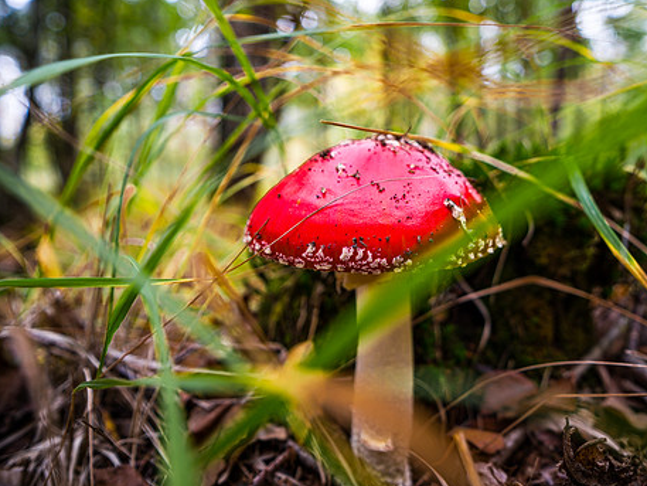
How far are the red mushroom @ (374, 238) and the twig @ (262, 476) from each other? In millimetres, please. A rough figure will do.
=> Somewhere around 105mm.
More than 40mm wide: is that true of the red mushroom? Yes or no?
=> Yes
